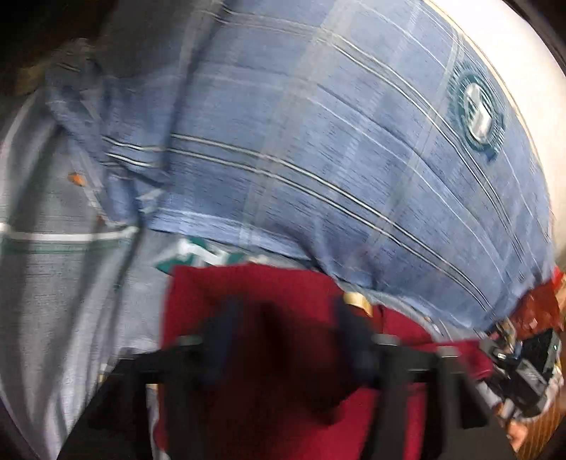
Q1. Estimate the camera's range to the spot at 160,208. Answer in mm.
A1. 210

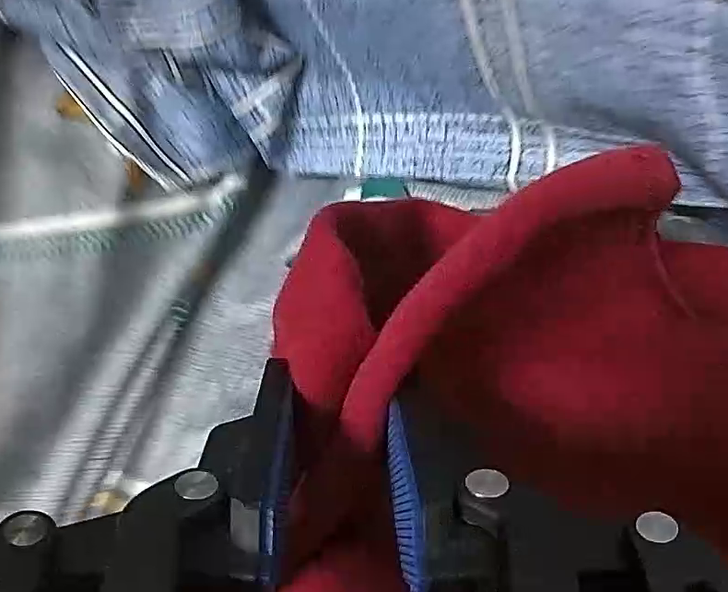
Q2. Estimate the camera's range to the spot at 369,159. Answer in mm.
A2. 294

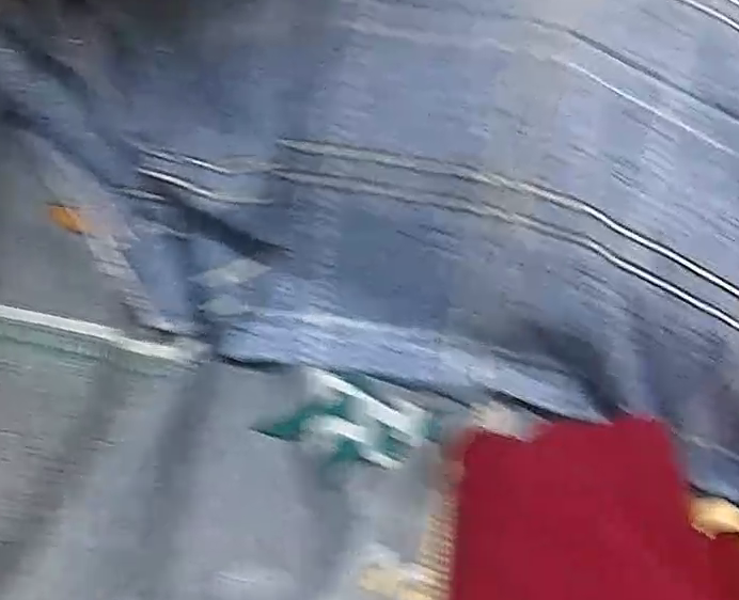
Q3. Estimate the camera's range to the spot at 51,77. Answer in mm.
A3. 279

